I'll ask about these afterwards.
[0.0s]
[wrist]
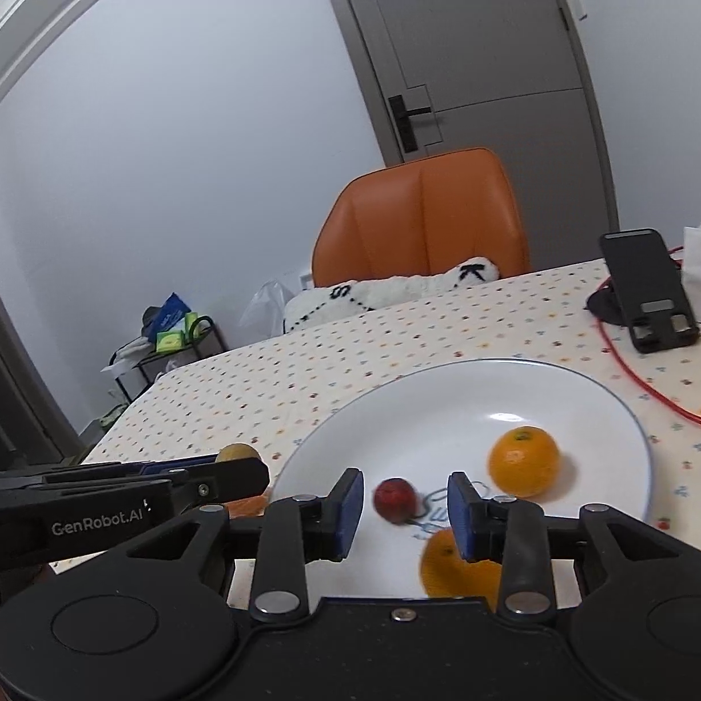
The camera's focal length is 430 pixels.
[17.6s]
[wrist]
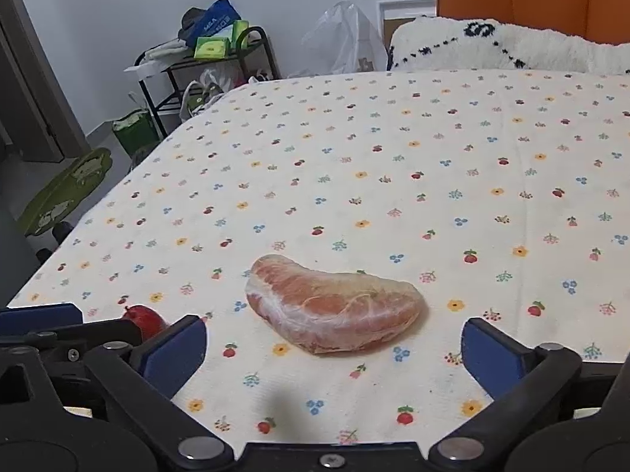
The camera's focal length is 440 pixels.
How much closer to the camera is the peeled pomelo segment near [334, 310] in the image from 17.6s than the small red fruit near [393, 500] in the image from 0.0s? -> 1.9 in.
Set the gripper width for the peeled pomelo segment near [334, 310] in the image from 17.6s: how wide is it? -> 1.5 in.
